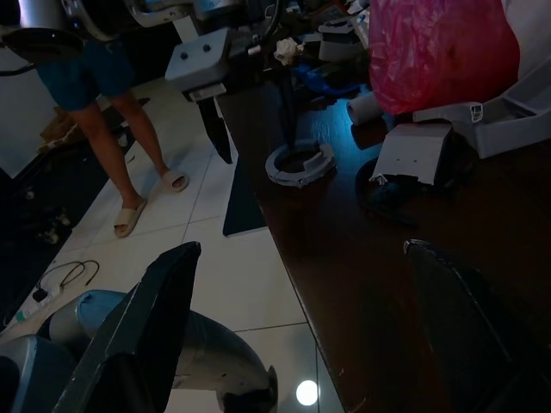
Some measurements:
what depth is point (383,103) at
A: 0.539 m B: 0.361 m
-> B
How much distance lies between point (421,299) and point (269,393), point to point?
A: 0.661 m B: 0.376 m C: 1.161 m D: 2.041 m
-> A
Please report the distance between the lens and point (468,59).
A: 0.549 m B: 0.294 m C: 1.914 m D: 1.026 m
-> B
